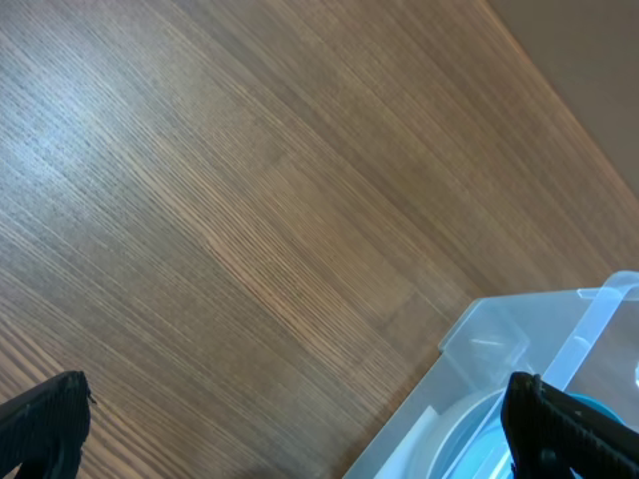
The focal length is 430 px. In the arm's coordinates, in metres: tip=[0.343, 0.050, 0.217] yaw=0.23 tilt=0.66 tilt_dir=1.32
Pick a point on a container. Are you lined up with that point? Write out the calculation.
Container: at (601, 323)
Where the gripper would land if lowered vertically: (188, 323)
Offset right in the image ≈ 0.229 m
Offset up in the image ≈ 0.005 m
Image right, in the arm's axes = (cos(yaw), sin(yaw)) = (cos(0.23), sin(0.23)) = (0.974, 0.228)
Image up, in the arm's axes = (-sin(yaw), cos(yaw)) = (-0.228, 0.974)
Move = offset right × image right + offset up × image up = 0.229 × (0.974, 0.228) + 0.005 × (-0.228, 0.974) = (0.222, 0.057) m
New position = tip + move = (0.343, 0.050) + (0.222, 0.057) = (0.565, 0.107) m
Distance to move = √(0.222² + 0.057²) = 0.229 m
Lined up (within 0.02 m)? 0.229 ≥ 0.02, so no
